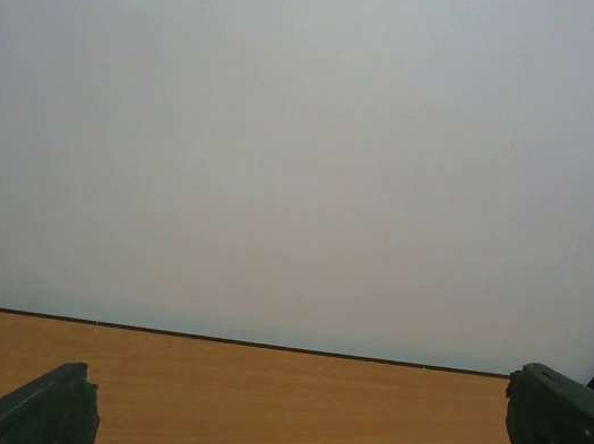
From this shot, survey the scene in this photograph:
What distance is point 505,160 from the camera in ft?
2.06

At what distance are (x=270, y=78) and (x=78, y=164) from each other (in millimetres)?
250

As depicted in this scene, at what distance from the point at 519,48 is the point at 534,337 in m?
0.52

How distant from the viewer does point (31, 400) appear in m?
0.07

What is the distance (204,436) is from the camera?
49.6cm

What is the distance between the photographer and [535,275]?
0.74m

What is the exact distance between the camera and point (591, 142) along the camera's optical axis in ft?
2.09

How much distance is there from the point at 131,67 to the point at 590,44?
57.1 centimetres

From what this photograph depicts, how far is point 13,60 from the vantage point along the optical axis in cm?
46.7

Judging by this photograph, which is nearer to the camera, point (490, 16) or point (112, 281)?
point (490, 16)

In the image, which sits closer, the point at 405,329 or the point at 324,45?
the point at 324,45

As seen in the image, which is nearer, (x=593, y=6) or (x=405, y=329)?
(x=593, y=6)

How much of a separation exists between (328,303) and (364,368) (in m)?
0.12

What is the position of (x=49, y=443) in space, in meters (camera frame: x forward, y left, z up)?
(0.078, 0.045, -0.040)

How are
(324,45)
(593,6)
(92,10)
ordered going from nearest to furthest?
(92,10) < (324,45) < (593,6)

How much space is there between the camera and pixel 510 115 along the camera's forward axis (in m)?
0.60

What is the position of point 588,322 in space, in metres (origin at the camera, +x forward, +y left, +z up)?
(0.814, -0.545, -0.188)

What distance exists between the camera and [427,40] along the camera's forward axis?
534 millimetres

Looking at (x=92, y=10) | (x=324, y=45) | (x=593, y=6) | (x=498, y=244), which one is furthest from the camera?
(x=498, y=244)

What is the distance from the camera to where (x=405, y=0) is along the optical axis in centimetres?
51.0

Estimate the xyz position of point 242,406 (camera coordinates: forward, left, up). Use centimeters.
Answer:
(55.4, 6.9, -23.4)

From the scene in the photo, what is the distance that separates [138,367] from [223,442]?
0.15 m

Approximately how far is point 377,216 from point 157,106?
1.064ft
